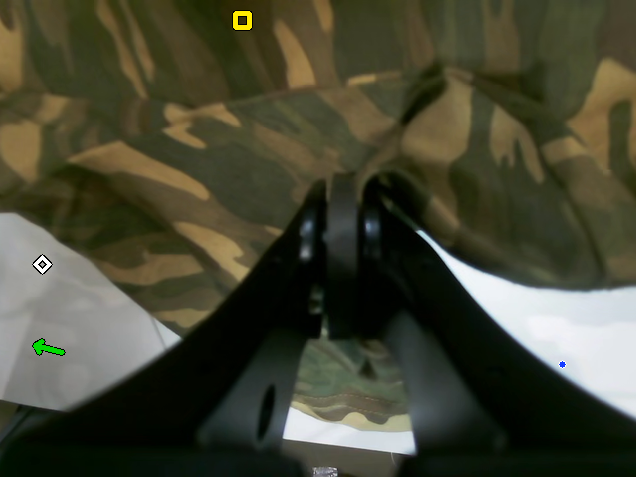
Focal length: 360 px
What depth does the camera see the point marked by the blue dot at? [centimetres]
About 15.3 centimetres.

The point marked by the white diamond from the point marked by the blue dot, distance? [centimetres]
About 25.7 centimetres.

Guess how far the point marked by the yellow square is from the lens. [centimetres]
About 11.4 centimetres.

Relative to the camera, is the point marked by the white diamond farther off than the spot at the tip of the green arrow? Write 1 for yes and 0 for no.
0

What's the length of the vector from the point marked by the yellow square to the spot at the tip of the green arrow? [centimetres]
About 23.9 centimetres.

